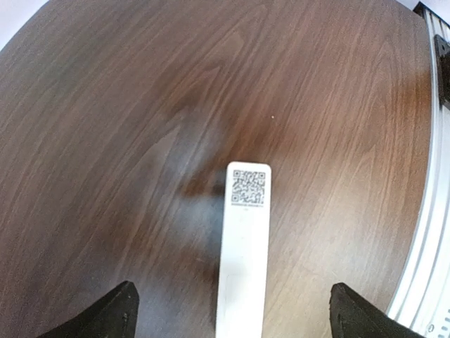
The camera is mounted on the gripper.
With the gripper opened to 0.04 m, will the QR label fit between the fingers?
yes
What's the distance from my viewpoint to the QR label?
0.184 m
